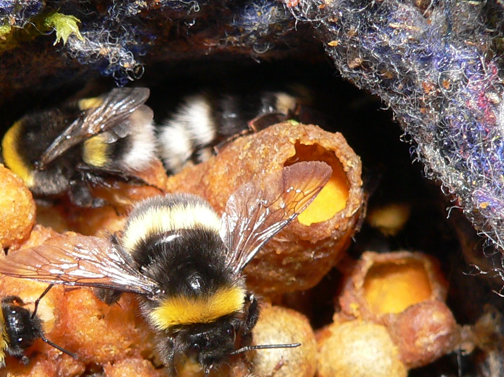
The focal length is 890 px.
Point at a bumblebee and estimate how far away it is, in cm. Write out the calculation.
Location: (183, 261)
Opposite edges: (5, 274), (325, 184)
Span in the image = sqrt((325 - 5)^2 + (274 - 184)^2) = 332 px
Actual span ≈ 3.3 cm
Depth = focal length * actual span / span in the image = 890 * 3.3 / 332 = 8.8 cm
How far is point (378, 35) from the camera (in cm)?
7.9
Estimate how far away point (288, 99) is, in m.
0.100
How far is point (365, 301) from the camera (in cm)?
10.1
